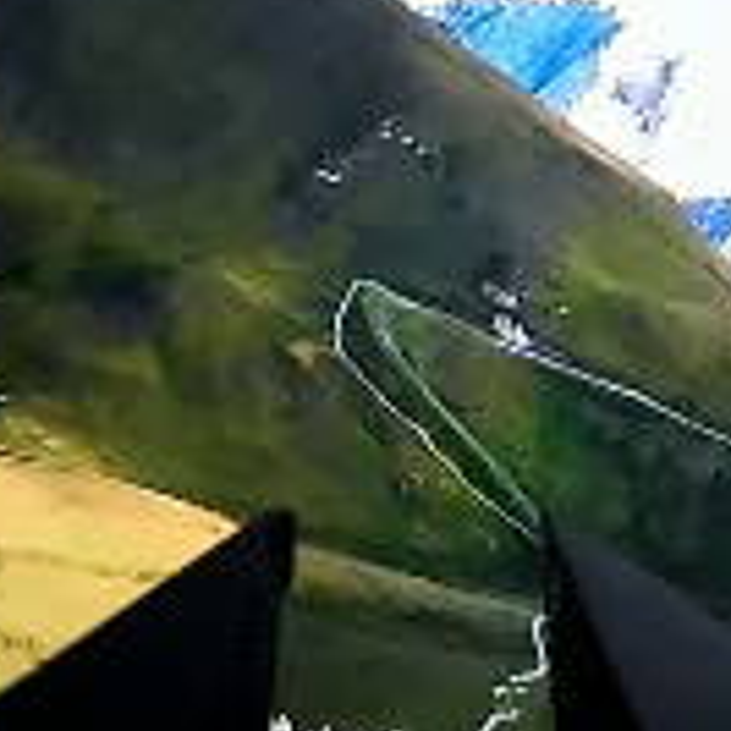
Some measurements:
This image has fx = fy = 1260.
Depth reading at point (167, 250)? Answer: approx. 53.2 centimetres
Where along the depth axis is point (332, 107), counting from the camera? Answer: approx. 54.5 centimetres
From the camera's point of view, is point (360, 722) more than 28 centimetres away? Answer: yes
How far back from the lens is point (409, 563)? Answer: approx. 50.1 centimetres
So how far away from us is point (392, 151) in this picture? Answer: approx. 54.0 centimetres
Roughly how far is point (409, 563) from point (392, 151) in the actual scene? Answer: approx. 17.5 centimetres
